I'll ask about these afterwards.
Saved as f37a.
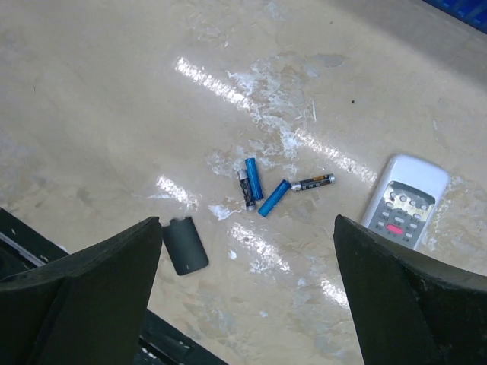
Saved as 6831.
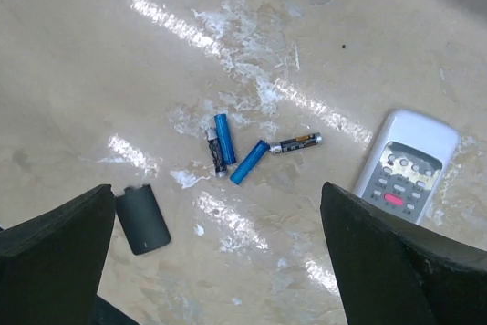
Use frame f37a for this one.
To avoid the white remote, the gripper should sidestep left.
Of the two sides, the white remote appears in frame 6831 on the right.
